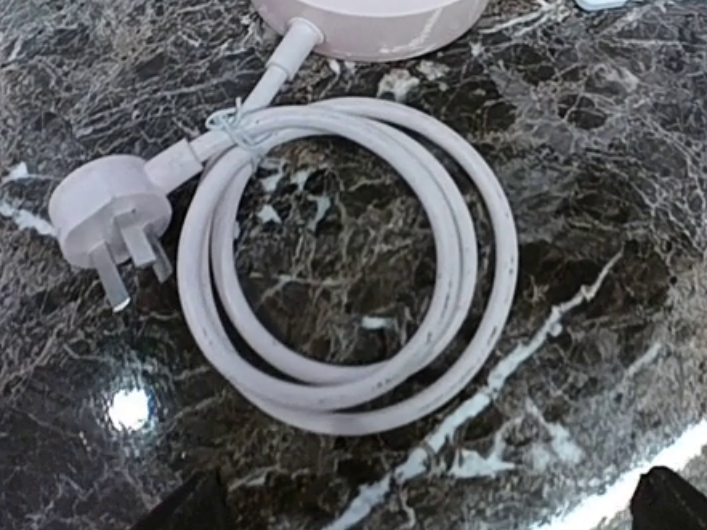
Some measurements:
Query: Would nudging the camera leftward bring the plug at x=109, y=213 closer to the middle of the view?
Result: yes
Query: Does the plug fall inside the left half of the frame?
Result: yes
